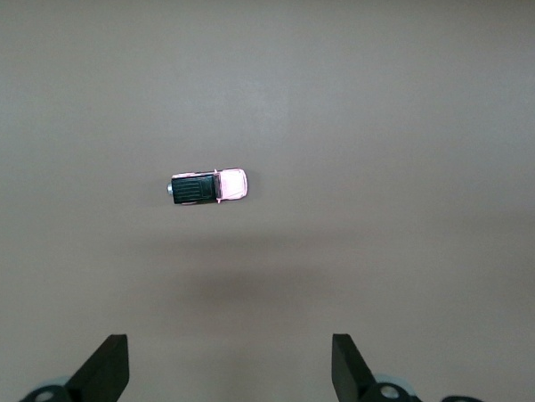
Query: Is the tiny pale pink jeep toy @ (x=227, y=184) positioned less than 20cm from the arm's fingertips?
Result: No
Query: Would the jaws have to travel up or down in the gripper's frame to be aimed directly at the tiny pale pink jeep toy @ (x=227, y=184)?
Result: Up
